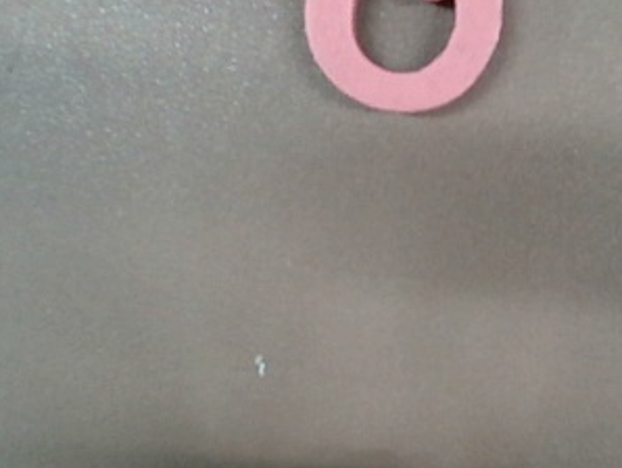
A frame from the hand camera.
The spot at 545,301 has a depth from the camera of 14.6 cm.
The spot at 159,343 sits 15.9 cm from the camera.
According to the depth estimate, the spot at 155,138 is 15.3 cm from the camera.
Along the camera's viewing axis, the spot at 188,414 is 16.1 cm out.
